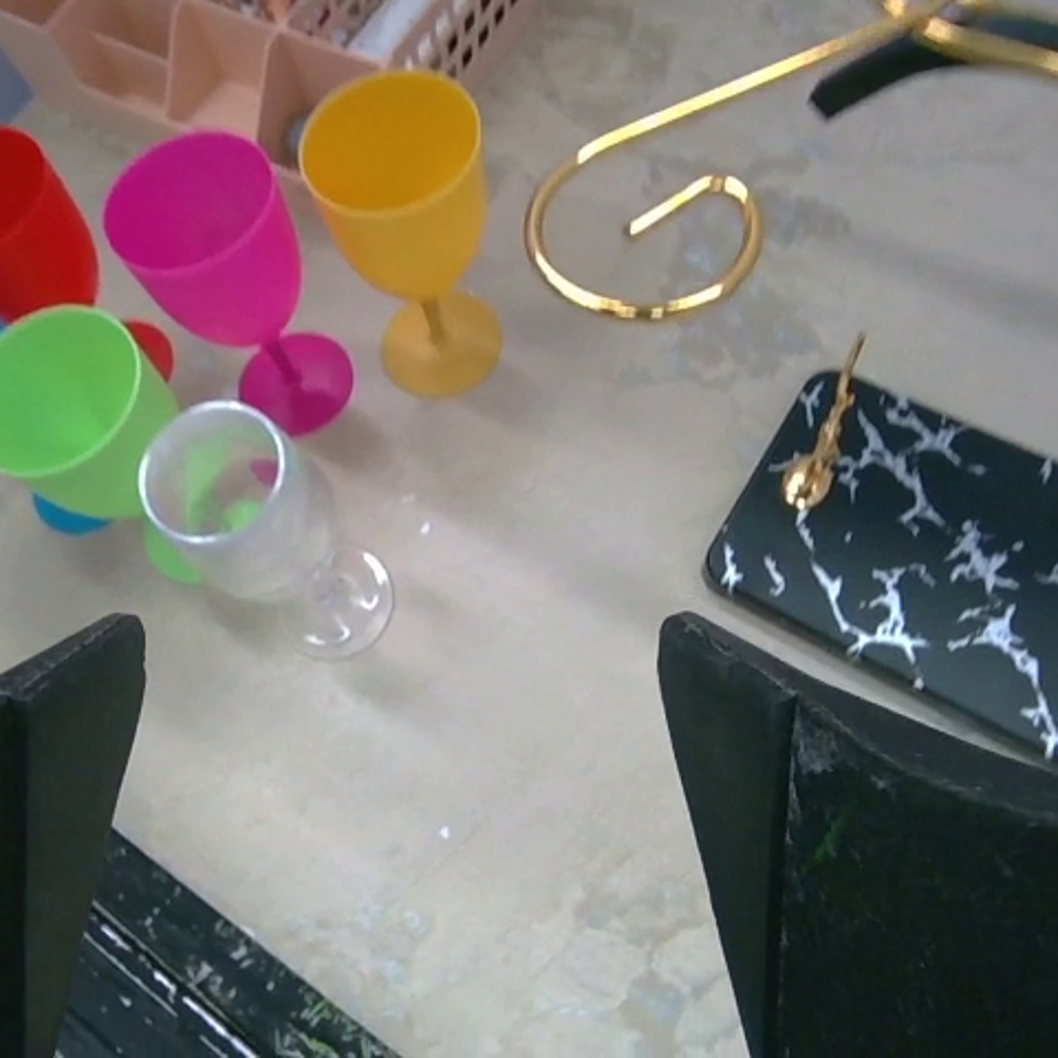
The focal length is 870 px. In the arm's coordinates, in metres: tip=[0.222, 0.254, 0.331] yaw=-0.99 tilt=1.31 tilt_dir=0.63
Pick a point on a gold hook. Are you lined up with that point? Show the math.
Gold hook: pixel (805, 483)
Where the gripper would land if lowered vertically: (529, 819)
Gap right in the picture ≈ 0.153 m
Gap up in the picture ≈ 0.158 m
Picture right, in the arm's axes = (cos(yaw), sin(yaw)) = (cos(-0.99), sin(-0.99)) = (0.549, -0.836)
Picture up, in the arm's axes = (-sin(yaw), cos(yaw)) = (0.836, 0.549)
Move = gap right * picture right + gap up * picture up = 0.153 * (0.549, -0.836) + 0.158 * (0.836, 0.549) = (0.216, -0.041) m
Goal = tip + move = (0.222, 0.254) + (0.216, -0.041) = (0.438, 0.213) m
Length of the move = sqrt(0.216^2 + (-0.041)^2) = 0.220 m
Lined up (within 0.02 m)? 0.220 >= 0.02, so no
